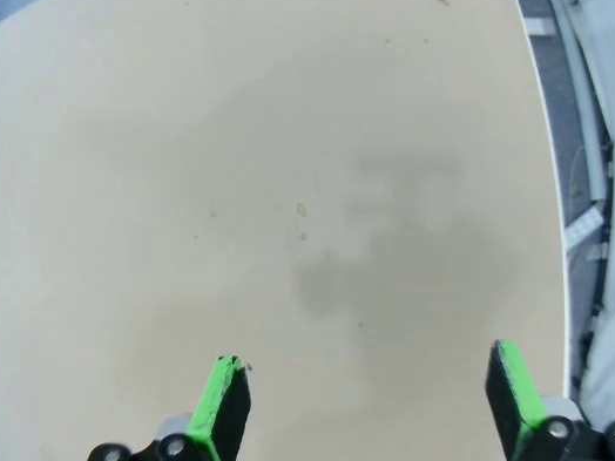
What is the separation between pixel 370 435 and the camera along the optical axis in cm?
37.2

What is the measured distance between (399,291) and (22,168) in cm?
41.3

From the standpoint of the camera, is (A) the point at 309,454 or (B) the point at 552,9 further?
(B) the point at 552,9

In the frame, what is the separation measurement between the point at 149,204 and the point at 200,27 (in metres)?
0.173

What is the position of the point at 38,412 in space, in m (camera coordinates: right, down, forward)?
(-0.332, 0.218, 0.415)

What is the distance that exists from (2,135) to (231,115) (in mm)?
286

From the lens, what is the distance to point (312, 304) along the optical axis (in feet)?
1.207

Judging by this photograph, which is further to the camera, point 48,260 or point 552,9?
point 552,9

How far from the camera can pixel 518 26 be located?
325 mm

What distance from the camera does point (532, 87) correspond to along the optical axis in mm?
328

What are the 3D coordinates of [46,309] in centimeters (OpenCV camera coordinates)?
(-28.7, 8.4, 40.2)

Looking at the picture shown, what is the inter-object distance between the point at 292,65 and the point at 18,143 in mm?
315

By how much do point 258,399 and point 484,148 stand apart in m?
0.307

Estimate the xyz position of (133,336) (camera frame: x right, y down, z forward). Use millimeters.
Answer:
(-173, 103, 390)

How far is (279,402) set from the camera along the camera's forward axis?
37.8 cm

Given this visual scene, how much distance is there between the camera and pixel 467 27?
33.3 centimetres

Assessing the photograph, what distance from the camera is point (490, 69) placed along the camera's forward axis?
0.334 m

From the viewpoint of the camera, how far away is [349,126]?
0.353 meters

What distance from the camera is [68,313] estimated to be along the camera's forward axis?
0.398 meters

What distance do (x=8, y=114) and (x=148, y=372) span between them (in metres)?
0.331

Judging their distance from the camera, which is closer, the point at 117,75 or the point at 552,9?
the point at 117,75
